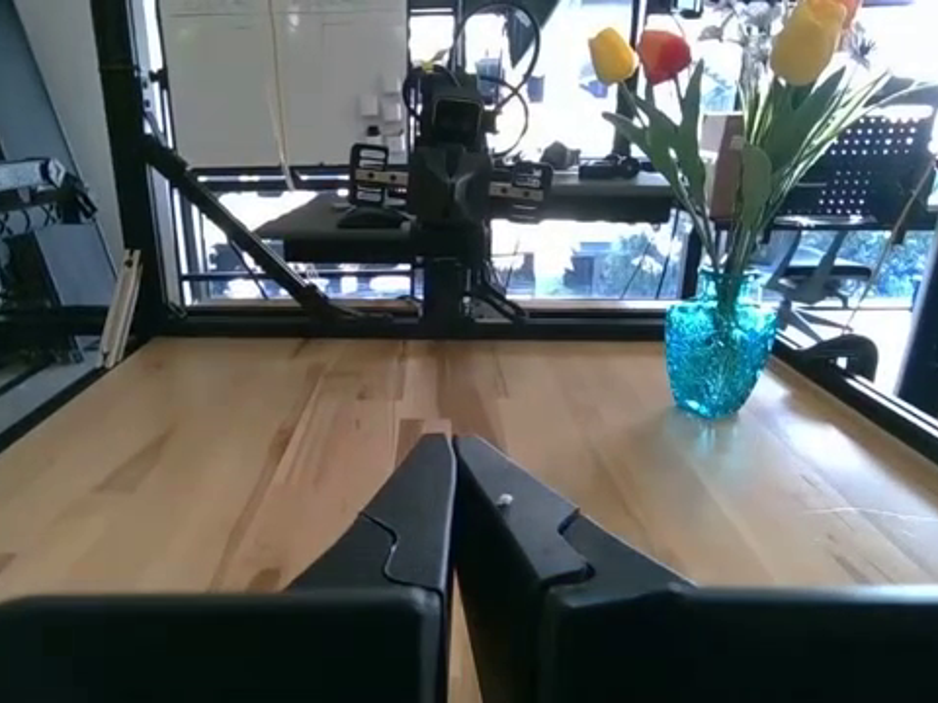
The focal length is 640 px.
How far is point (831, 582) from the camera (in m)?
0.356
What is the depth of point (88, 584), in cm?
35.7
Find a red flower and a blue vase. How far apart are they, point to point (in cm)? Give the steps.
Red flower: at (665, 51), depth ≈ 48.3 cm
Blue vase: at (722, 325), depth ≈ 52.8 cm
Gap across the image ≈ 21.8 cm
Depth gap = 52.8 - 48.3 = 4.5 cm
Distance = √(gap across the image² + depth gap²) = √(21.8² + 4.5²) = 22.3 cm
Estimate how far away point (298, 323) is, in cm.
77.7
